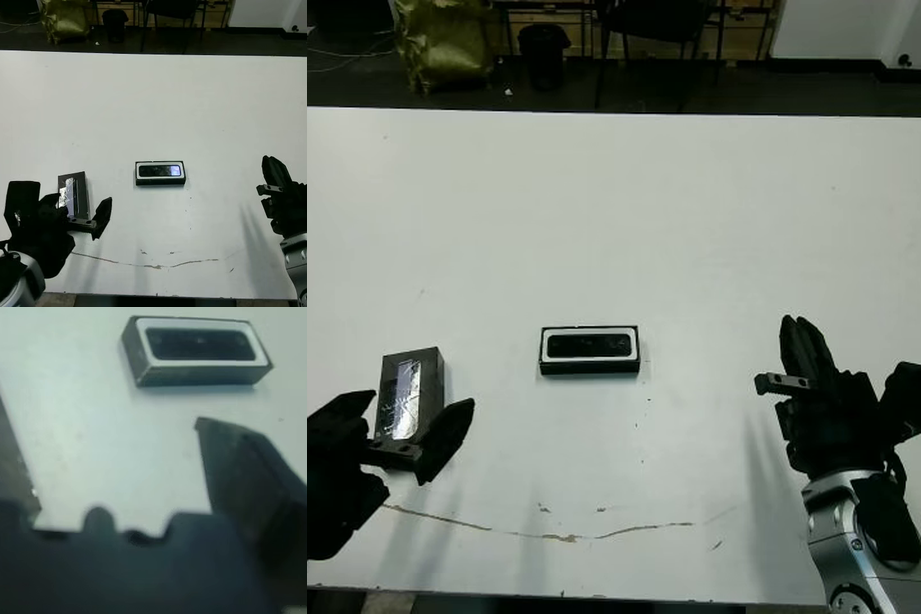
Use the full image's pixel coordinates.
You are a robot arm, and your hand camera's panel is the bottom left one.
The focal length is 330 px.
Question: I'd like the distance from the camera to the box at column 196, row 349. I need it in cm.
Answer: 24.7

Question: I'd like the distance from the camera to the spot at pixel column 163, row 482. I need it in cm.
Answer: 21.2

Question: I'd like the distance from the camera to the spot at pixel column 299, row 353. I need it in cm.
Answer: 33.0

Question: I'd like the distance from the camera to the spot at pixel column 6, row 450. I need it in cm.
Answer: 15.1

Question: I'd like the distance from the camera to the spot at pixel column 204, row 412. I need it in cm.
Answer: 25.2

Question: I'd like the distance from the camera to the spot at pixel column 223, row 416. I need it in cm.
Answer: 25.7

